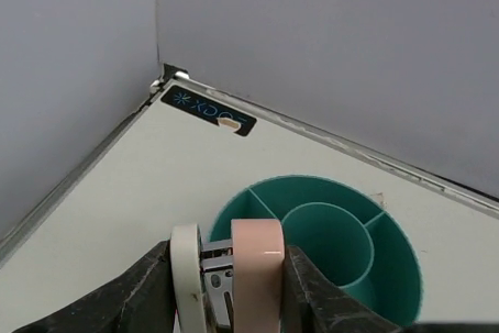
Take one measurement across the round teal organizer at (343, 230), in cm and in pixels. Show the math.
Physical size ≈ 13.9 cm
Edges: (239, 194), (420, 276)
Size in pixels = sqrt((420 - 239)^2 + (276 - 194)^2) = 199 px
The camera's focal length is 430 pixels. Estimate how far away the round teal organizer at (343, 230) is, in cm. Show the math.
Distance from the camera = focal length * physical size / size in pixels = 430 * 13.9 / 199 = 30.0 cm
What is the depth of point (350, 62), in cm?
45.1
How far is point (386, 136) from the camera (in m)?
0.50
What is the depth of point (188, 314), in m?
0.13
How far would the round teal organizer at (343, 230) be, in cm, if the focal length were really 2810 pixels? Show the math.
Distance from the camera = focal length * physical size / size in pixels = 2810 * 13.9 / 199 = 196.3 cm
